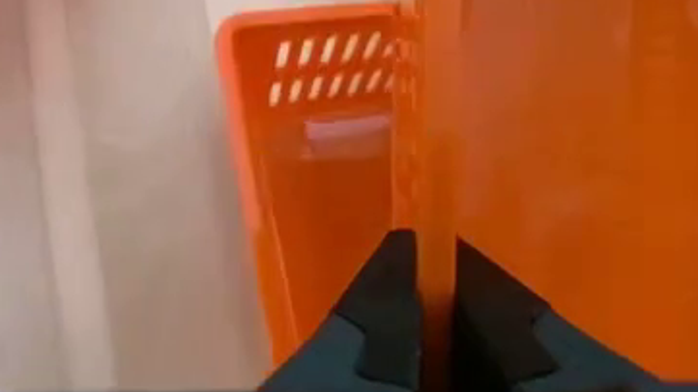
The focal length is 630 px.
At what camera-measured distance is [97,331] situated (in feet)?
0.63

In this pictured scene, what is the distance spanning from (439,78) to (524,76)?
0.356ft

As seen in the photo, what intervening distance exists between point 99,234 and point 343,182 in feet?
0.26

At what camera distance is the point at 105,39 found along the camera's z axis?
0.20m

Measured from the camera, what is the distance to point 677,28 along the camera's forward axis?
0.19 meters

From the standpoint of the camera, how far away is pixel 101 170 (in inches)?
7.78

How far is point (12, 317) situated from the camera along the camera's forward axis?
0.19 m

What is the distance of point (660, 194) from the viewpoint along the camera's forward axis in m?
0.20

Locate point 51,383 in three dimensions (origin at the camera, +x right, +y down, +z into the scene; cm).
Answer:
(-8.7, 5.4, 18.6)

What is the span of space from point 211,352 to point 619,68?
6.04 inches

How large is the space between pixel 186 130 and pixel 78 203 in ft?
0.13

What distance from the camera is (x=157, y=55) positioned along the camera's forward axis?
0.21 metres

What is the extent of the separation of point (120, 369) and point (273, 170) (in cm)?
7.5

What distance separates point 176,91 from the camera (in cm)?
20.7

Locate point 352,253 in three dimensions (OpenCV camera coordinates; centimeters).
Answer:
(0.1, 1.9, 20.6)

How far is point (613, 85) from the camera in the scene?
0.614 ft

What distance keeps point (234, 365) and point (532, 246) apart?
0.10 metres

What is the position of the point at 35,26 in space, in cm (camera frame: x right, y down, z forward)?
(-10.0, -5.5, 19.9)
